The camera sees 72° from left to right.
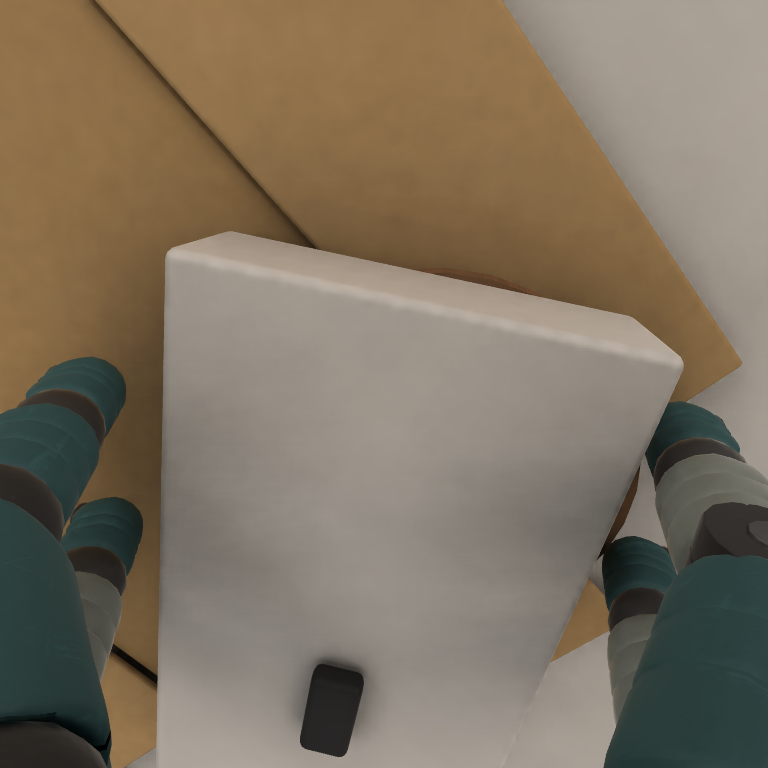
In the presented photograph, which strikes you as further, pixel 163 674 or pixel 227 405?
pixel 163 674

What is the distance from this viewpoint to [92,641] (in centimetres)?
9.5

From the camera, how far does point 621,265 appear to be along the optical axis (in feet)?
0.387

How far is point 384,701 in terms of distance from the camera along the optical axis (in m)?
0.125

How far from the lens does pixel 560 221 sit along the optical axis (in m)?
0.115

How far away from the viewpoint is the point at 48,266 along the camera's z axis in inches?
4.94

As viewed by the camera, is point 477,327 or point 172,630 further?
point 172,630

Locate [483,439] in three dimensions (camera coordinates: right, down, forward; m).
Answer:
(0.018, 0.010, 0.095)

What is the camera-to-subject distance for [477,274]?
0.115 metres

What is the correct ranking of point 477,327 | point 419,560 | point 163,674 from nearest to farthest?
point 477,327
point 419,560
point 163,674

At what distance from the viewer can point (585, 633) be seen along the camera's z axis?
0.529ft

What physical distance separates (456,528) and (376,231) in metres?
0.066

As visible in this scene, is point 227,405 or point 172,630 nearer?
point 227,405

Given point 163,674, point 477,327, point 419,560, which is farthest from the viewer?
point 163,674

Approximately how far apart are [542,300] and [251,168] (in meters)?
0.068

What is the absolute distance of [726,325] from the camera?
129 mm

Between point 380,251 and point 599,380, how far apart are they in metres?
0.056

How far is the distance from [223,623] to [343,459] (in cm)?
5.5

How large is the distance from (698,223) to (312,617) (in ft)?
0.413

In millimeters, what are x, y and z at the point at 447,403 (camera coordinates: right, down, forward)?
(11, 3, 93)

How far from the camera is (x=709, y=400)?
137 mm

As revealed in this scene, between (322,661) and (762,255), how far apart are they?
0.140 meters

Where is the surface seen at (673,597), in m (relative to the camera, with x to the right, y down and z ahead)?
(0.036, 0.026, 0.064)
